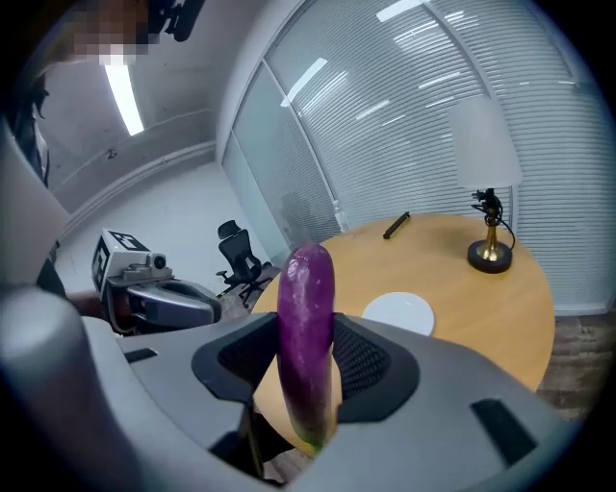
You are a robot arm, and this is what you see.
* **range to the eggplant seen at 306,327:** 9.8 centimeters.
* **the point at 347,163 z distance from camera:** 85.6 centimeters.
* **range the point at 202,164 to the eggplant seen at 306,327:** 355.1 centimeters.
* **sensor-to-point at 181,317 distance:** 10.3 centimeters.
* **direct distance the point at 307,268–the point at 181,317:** 13.1 centimeters.
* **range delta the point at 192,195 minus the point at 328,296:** 223.3 centimeters.
